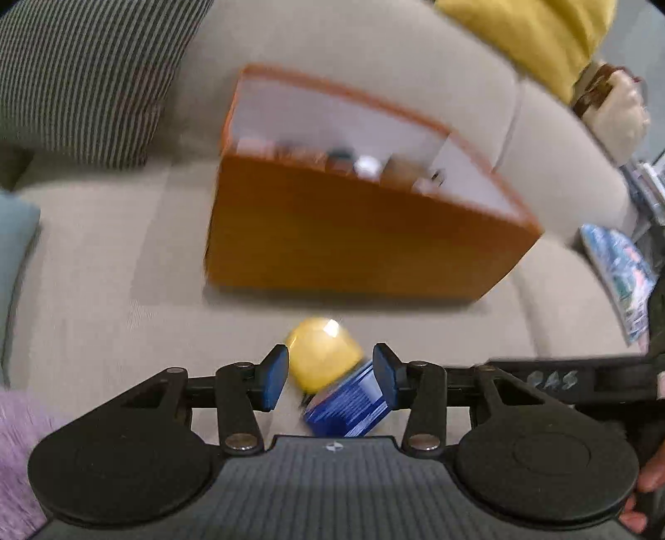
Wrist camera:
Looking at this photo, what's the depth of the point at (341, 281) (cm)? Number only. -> 25.9
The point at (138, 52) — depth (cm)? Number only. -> 16.9
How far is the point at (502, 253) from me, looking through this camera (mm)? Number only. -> 262
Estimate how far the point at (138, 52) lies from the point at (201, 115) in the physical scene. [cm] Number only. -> 12.8
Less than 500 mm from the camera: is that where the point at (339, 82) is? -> Yes.
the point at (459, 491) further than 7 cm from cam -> No.
